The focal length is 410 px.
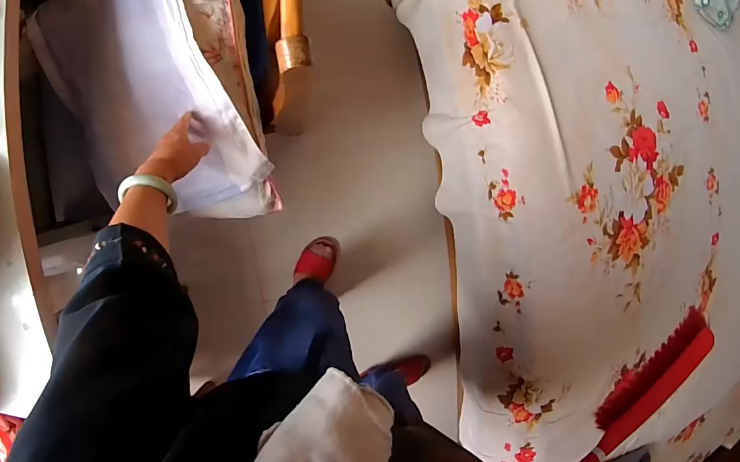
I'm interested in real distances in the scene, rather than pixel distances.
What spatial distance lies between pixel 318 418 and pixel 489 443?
986 millimetres

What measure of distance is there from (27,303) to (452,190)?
881 mm

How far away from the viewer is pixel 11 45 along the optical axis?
382 mm

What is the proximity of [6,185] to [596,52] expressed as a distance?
1.104 metres

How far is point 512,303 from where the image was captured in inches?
34.11

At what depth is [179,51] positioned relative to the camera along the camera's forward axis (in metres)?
0.552

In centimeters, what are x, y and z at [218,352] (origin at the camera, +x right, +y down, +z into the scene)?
(-46.0, 39.8, 120.7)

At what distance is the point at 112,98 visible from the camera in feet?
1.956

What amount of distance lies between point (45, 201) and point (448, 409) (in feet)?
4.720

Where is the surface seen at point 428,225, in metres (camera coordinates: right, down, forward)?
(0.181, -0.016, 1.277)

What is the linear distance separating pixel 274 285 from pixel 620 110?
1.056m

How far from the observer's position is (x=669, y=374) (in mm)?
500

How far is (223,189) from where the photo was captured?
2.182 feet

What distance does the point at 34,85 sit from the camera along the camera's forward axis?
0.791 meters

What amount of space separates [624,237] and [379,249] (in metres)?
0.693

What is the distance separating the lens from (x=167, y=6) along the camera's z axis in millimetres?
529

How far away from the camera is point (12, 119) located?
407 mm

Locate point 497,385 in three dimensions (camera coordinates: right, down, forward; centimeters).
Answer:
(32.3, 38.6, 94.1)
